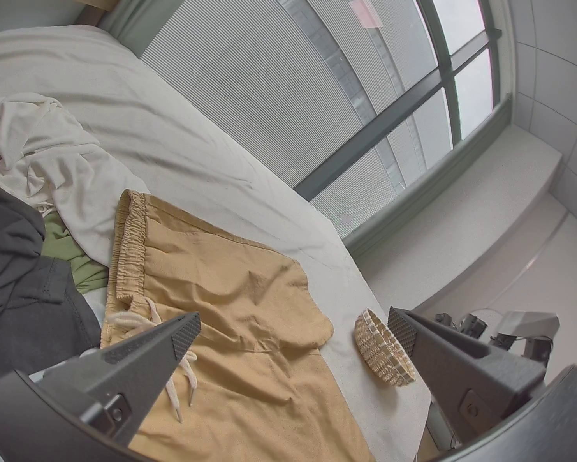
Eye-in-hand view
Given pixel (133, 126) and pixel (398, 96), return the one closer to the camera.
Looks like pixel (133, 126).
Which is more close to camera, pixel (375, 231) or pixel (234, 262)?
Pixel (234, 262) is nearer.
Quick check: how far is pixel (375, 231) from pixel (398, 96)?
It's about 4.0 feet.
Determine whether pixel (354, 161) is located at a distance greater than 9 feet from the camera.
no
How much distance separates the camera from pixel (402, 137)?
About 4.5 feet from the camera.
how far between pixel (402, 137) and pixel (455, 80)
They're about 2.5 feet apart.
